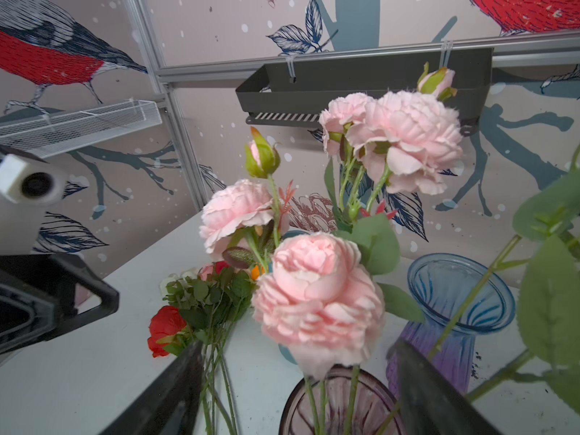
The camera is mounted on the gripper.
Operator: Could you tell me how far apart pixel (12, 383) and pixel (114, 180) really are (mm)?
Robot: ~450 mm
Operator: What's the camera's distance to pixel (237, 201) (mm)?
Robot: Looks like 192 mm.
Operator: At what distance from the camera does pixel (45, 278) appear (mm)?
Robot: Looks like 216 mm.
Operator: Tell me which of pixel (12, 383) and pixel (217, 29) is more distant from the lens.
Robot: Pixel (217, 29) is more distant.
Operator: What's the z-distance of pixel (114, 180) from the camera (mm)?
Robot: Depth: 712 mm.
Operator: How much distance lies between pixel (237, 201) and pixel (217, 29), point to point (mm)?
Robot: It's about 597 mm.
